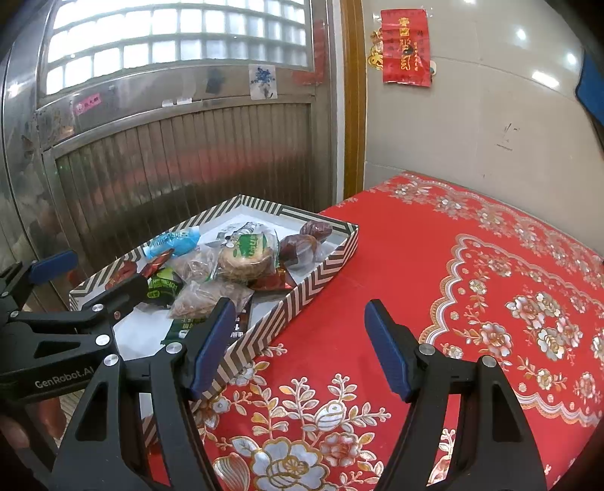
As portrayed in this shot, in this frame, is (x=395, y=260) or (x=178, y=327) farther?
(x=395, y=260)

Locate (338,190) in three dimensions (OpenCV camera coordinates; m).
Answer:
(0.131, -0.192, 0.761)

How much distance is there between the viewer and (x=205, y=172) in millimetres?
414

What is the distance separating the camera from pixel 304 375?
0.542 ft

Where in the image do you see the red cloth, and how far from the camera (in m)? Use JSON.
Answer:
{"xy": [434, 272], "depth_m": 0.257}

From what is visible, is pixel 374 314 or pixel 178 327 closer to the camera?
pixel 374 314

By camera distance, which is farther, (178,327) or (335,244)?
(335,244)

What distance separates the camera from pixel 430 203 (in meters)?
0.437

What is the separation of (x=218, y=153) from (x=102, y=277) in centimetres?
31.5

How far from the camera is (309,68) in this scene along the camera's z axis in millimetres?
487

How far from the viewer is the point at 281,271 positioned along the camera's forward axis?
0.230 metres

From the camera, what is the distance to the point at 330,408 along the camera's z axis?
140mm

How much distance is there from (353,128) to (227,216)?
517 mm

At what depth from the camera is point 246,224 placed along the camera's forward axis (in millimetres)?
325

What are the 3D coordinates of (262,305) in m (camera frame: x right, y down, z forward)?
(-0.037, 0.059, 0.228)

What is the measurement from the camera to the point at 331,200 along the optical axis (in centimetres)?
78.0

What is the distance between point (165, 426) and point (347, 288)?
0.735ft

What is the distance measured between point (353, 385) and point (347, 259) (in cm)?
15.2
